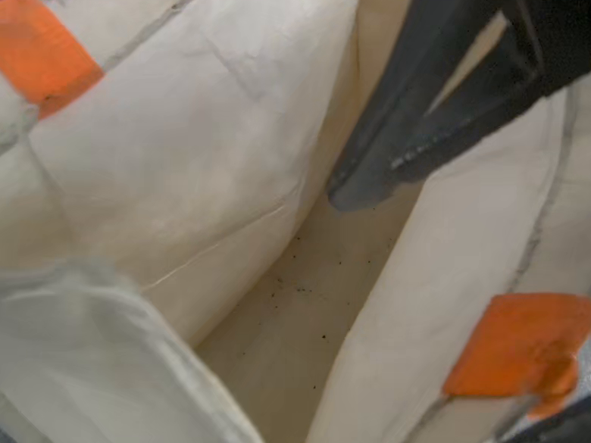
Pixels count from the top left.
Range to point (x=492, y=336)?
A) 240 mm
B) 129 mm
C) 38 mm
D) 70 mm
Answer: B)
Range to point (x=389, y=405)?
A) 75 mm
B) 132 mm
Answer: B)
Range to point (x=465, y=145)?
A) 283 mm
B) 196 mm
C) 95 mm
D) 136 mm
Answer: D)
